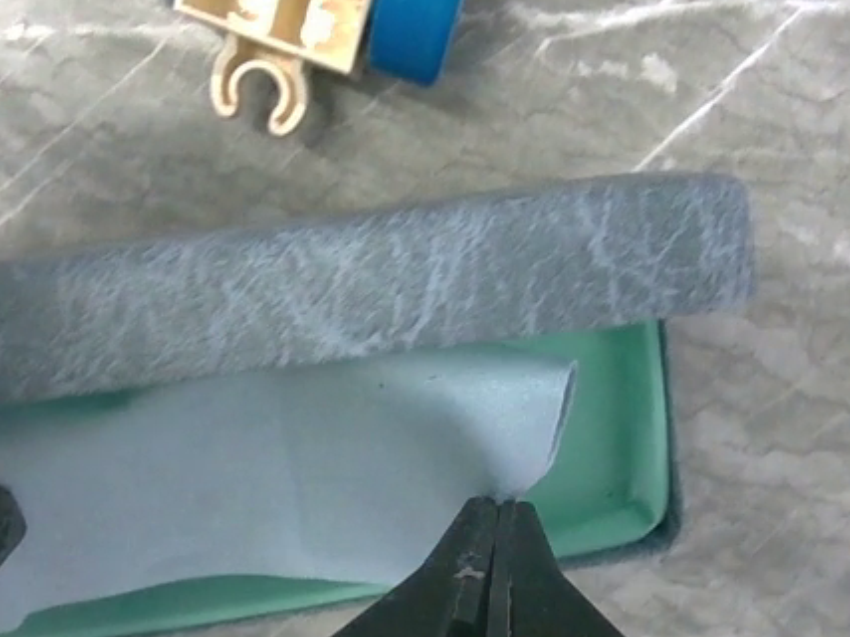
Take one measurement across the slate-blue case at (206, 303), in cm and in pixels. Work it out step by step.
Physical size ~ 1.6 cm
Edge pixels: (198, 236), (216, 372)
Size in pixels = sqrt((216 - 198)**2 + (372 - 236)**2) = 137 px
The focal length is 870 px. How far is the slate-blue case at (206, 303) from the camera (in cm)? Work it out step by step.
Depth = focal length * physical size / size in pixels = 870 * 1.6 / 137 = 10.2 cm
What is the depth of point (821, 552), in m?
0.217
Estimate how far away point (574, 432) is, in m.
0.195
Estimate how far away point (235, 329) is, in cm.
10.4
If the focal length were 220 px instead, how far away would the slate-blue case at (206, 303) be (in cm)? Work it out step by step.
Depth = focal length * physical size / size in pixels = 220 * 1.6 / 137 = 2.6 cm
